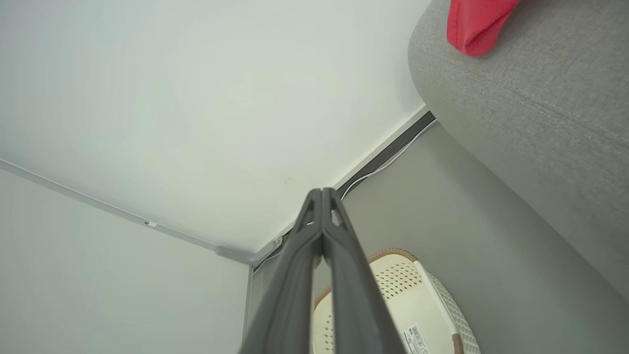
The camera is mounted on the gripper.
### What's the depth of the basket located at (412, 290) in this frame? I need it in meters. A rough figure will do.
0.46 meters

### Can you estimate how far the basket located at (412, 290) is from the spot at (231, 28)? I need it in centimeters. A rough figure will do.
61 centimeters

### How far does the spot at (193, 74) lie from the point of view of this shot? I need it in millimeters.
519 millimeters

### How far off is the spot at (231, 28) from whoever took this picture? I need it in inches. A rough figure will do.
19 inches

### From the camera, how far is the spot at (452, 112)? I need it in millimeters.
313 millimeters

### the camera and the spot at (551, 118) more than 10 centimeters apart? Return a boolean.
True

